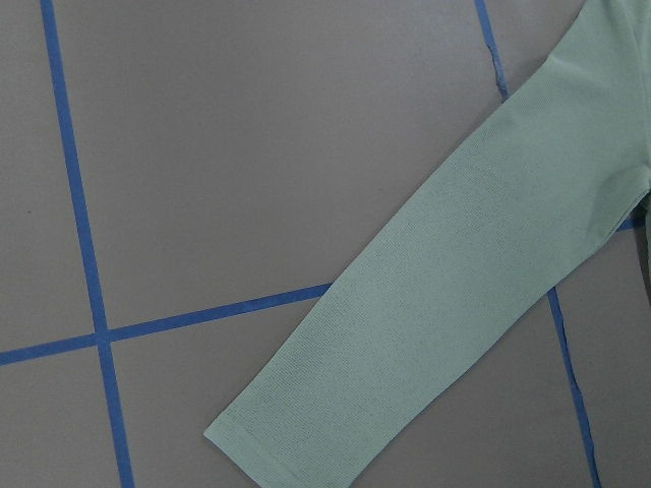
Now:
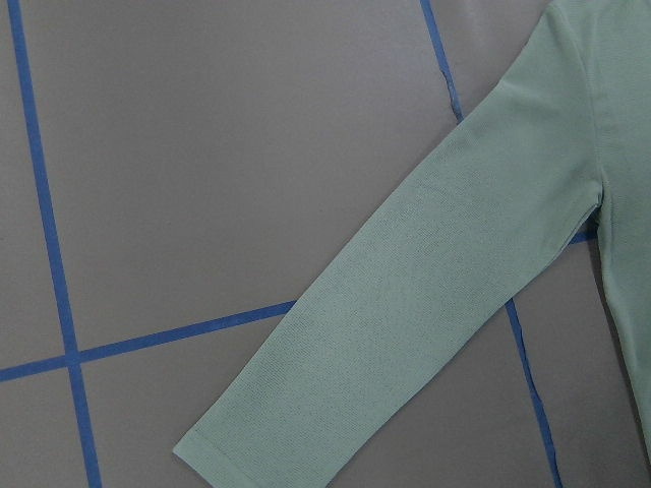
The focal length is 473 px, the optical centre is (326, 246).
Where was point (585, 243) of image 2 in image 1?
[632, 231]
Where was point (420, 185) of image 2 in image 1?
[462, 165]
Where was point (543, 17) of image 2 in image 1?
out of view
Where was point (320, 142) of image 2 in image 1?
[359, 118]
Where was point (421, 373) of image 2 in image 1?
[459, 362]
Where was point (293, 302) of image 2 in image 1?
[328, 285]
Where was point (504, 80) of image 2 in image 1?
[553, 56]
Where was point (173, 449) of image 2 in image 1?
[204, 432]
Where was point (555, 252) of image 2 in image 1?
[602, 239]
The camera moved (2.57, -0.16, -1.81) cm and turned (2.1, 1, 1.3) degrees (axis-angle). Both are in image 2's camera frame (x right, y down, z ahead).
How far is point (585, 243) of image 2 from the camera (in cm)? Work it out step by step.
In image 1: (632, 231)
Lens distortion: small
Corrected for the turn = (632, 231) rotated by (-2.1, -1, -1.3) degrees = (620, 242)
Shift in x = 620 - 585 = 35 px
Pixels from centre = 620 - 326 = 294 px
Depth = (focal length * move right - pixels from centre * move ahead) / shift = (473 * 2.57 - 294 * (-1.81)) / 35 = (1215.61 - (-532.14)) / 35 = 1747.75 / 35 = 49.9 cm
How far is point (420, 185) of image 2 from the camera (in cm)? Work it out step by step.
In image 1: (462, 165)
Lens distortion: small
Corrected for the turn = (462, 165) rotated by (-2.1, -1, -1.3) degrees = (451, 180)
Shift in x = 451 - 420 = 31 px
Pixels from centre = 451 - 326 = 125 px
Depth = (focal length * move right - pixels from centre * move ahead) / shift = (473 * 2.57 - 125 * (-1.81)) / 31 = (1215.61 - (-226.25)) / 31 = 1441.86 / 31 = 46.5 cm
